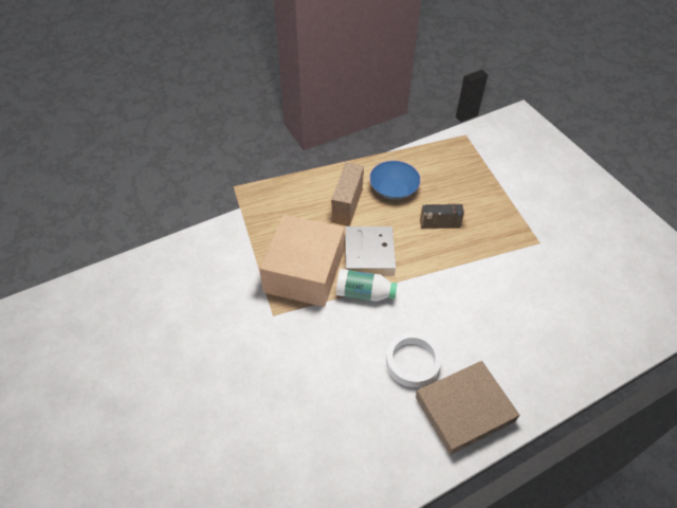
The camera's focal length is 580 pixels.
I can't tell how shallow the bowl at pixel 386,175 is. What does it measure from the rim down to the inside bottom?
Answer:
Around 0.032 m
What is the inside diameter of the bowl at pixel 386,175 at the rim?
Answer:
Around 0.109 m
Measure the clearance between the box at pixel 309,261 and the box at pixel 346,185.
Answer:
Around 0.068 m
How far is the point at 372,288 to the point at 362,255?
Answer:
Around 0.095 m
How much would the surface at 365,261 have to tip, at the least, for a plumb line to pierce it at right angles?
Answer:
Around 0°
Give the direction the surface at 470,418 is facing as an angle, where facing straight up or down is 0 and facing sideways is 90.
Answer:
Around 0°
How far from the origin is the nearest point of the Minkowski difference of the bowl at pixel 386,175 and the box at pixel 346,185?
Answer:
Around 0.013 m
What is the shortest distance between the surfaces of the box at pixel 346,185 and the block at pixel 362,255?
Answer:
Around 0.019 m
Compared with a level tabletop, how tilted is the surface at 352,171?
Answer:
Around 0°
